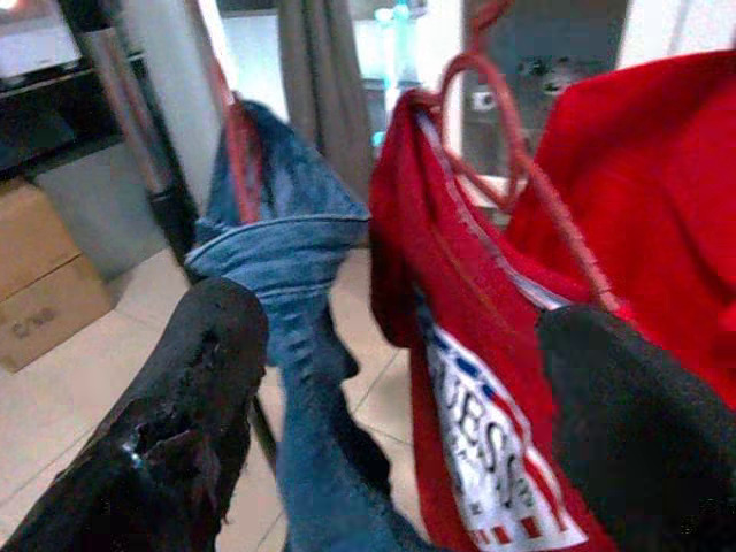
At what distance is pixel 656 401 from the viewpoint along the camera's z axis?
6.8 cm

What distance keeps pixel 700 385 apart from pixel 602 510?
28mm

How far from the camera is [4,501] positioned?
38.76 inches

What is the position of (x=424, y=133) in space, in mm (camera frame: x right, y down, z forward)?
(34, -85, 288)

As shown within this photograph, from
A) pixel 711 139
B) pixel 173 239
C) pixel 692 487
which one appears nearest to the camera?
pixel 692 487

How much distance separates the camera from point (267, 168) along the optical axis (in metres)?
0.402

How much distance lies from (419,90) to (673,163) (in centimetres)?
14.5

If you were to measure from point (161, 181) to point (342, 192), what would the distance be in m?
0.144

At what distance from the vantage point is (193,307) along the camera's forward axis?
8.4cm

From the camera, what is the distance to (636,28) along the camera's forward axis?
62.7 cm

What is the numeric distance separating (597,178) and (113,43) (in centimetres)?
32.3

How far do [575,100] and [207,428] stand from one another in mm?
290

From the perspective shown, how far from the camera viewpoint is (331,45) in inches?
45.29

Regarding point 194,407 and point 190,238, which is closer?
point 194,407

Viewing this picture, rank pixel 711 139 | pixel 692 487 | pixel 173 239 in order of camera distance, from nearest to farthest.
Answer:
pixel 692 487
pixel 711 139
pixel 173 239

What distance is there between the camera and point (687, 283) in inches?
9.25

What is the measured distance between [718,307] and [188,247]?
0.356 metres

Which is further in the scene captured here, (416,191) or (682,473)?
(416,191)

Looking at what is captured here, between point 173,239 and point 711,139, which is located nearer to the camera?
point 711,139

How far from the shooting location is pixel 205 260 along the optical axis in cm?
26.5

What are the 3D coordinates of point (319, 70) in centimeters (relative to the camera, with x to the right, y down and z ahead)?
(-13.1, -51.7, 119.4)

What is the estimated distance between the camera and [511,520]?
29.2 cm

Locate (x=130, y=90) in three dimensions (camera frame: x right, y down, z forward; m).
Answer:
(-0.167, -0.126, 0.322)
